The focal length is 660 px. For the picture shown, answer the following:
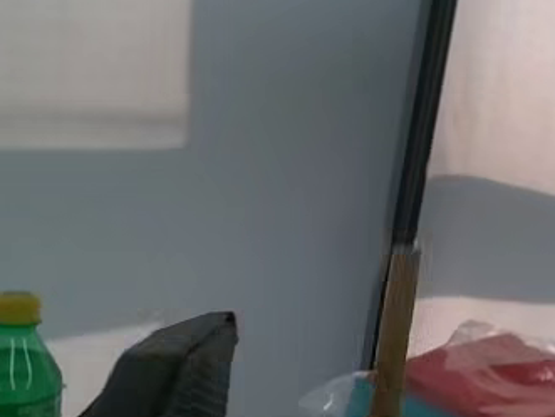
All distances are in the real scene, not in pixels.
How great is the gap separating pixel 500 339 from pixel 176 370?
66.6 cm

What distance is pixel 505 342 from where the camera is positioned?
2.200ft

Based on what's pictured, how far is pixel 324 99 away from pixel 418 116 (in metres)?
0.141

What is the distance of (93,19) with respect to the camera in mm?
673

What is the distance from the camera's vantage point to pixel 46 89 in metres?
0.664

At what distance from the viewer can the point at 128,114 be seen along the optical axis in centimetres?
70.9

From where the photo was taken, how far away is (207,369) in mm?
85

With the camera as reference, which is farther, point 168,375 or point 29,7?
point 29,7

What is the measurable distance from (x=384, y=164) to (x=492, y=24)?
23.3cm

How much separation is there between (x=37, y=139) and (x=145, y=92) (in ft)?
0.379

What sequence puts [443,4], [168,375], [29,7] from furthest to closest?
1. [443,4]
2. [29,7]
3. [168,375]

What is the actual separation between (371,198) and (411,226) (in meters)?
0.070

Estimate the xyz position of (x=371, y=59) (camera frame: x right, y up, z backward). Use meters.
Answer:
(0.120, 0.187, -0.861)

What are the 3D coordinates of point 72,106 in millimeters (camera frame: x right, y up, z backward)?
(-195, 96, -679)

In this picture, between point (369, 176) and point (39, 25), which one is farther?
point (369, 176)

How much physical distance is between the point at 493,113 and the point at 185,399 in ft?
2.999

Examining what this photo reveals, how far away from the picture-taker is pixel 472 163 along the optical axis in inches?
36.39

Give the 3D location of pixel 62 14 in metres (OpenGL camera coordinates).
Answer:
(-0.195, 0.177, -0.658)

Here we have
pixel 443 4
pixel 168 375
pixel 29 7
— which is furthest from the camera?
pixel 443 4

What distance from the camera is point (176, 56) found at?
2.371 ft

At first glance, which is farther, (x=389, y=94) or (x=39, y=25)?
(x=389, y=94)

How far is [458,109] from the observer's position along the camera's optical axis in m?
0.892

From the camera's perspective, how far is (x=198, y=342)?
0.085 m
